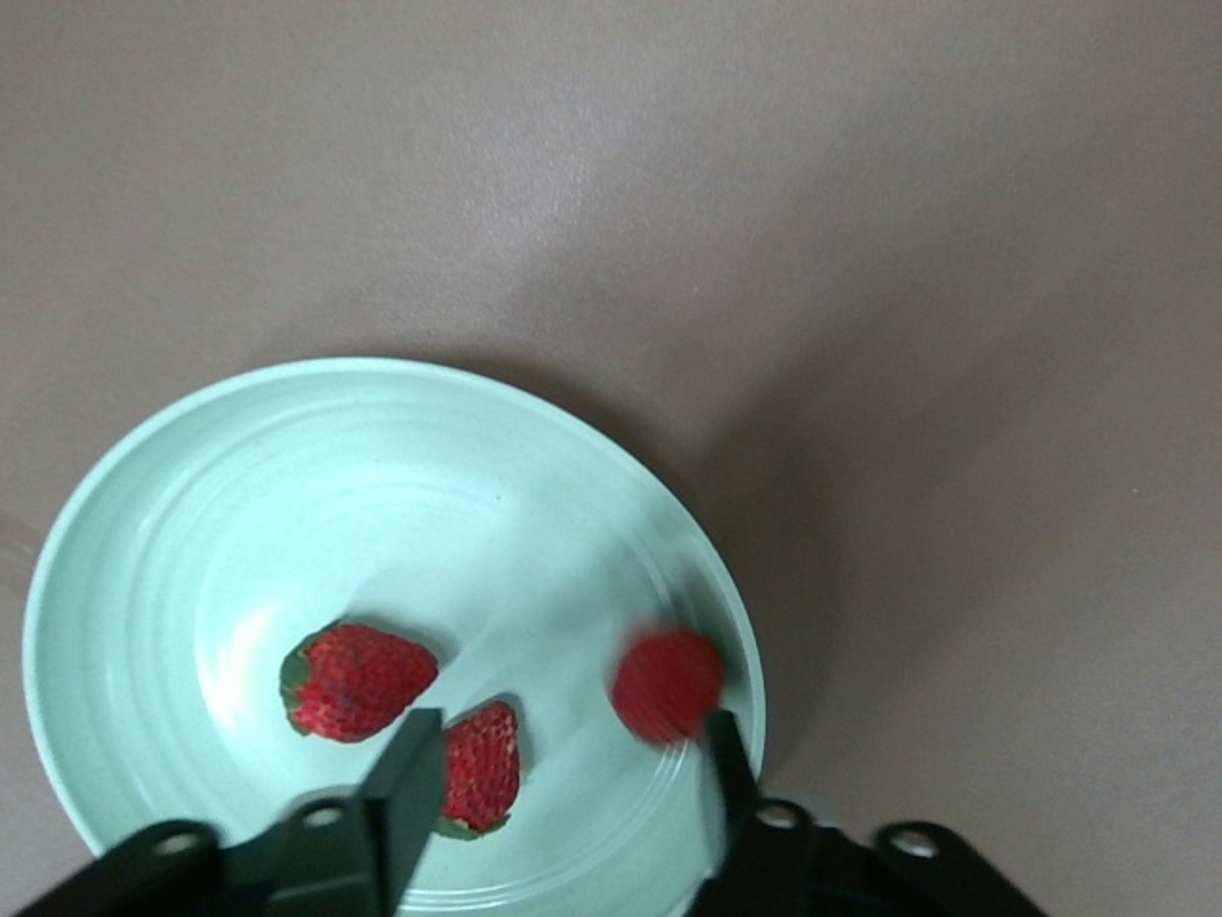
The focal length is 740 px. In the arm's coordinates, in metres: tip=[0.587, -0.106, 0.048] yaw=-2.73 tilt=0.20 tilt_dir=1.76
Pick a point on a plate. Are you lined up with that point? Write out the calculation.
Plate: pixel (170, 518)
Going straight down, the gripper lands at: (587, 640)
Gap right in the picture ≈ -0.113 m
Gap up in the picture ≈ 0.038 m
Picture right, in the arm's axes = (cos(yaw), sin(yaw)) = (cos(-2.73), sin(-2.73)) = (-0.916, -0.400)
Picture up, in the arm's axes = (-sin(yaw), cos(yaw)) = (0.400, -0.916)
Move = gap right × picture right + gap up × picture up = -0.113 × (-0.916, -0.400) + 0.038 × (0.400, -0.916) = (0.119, 0.010) m
Goal = tip + move = (0.587, -0.106) + (0.119, 0.010) = (0.706, -0.096) m
Length of the move = √(0.119² + 0.010²) = 0.119 m
Lined up (within 0.02 m)? 0.119 ≥ 0.02, so no
